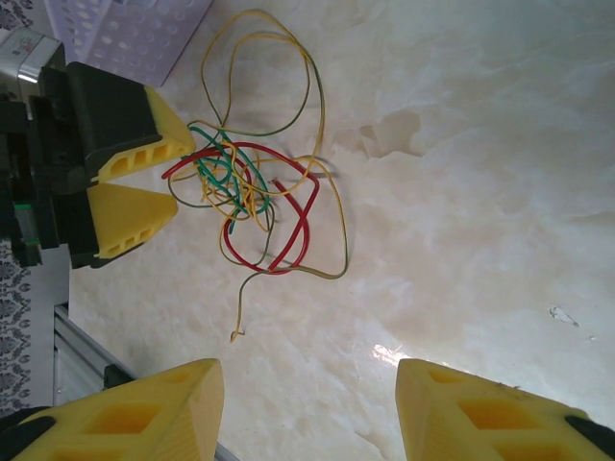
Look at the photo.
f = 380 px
The real-world distance between the point at (531, 252) and the point at (347, 68) is approximately 15.4 cm.
The depth of the point at (531, 252) is 18.0 cm.
From the viewpoint of this photo, the point at (401, 207) is 22.2 cm away.
From the lens, the point at (503, 323) is about 18.9 cm away.
